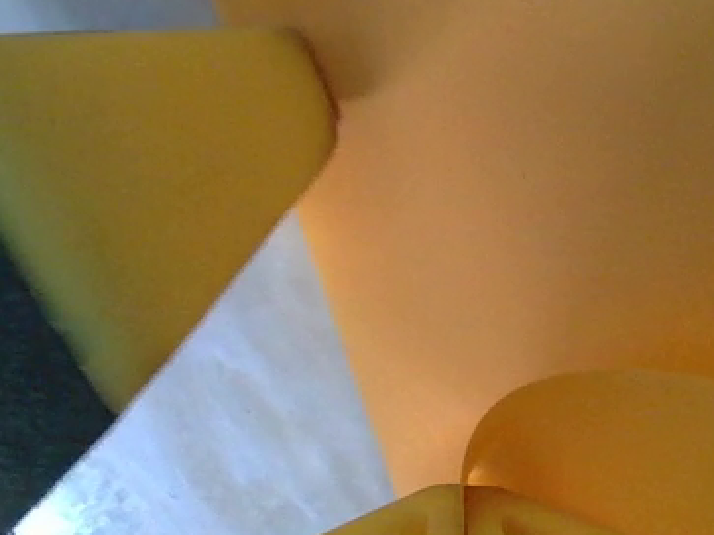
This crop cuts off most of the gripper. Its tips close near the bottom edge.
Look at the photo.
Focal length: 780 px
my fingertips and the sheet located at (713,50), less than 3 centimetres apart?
no
